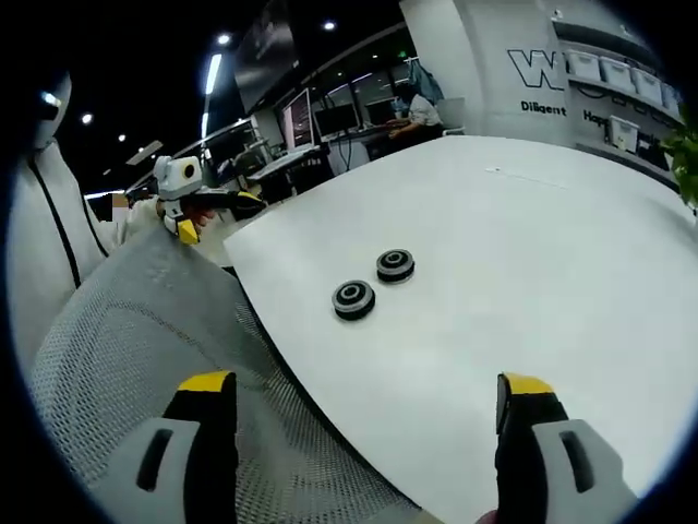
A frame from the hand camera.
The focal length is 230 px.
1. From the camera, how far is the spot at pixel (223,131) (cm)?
about 362.4 cm
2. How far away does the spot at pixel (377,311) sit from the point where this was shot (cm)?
about 23.1 cm
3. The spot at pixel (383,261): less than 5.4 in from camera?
no
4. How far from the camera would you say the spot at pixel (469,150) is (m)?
about 0.675 m
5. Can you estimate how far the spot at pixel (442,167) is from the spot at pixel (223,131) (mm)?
about 5070 mm
